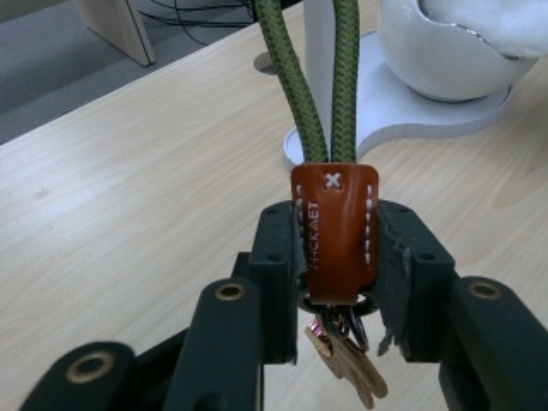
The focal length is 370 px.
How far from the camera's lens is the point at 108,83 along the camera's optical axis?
157.0 centimetres

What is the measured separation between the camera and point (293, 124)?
330mm

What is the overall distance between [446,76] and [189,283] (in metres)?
0.237

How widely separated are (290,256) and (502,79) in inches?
10.68

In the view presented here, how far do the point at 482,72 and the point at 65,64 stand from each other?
72.79 inches

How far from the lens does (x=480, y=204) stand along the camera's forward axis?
25.7cm

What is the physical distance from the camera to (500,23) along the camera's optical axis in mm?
234

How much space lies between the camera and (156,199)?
289 millimetres

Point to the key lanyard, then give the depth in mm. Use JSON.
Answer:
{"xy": [334, 232], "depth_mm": 86}

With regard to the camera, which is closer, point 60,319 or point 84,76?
point 60,319

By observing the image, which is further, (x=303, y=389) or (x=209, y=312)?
(x=303, y=389)

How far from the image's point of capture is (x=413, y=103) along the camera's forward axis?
30.8 centimetres

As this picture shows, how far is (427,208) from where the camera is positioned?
25.9 cm

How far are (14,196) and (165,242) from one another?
13.7cm

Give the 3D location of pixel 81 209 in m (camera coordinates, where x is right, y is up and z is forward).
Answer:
(-0.144, -0.003, 0.289)

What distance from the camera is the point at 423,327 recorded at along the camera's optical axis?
0.073 meters

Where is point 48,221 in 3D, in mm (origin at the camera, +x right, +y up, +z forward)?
(-165, -12, 285)

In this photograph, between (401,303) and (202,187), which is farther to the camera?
(202,187)
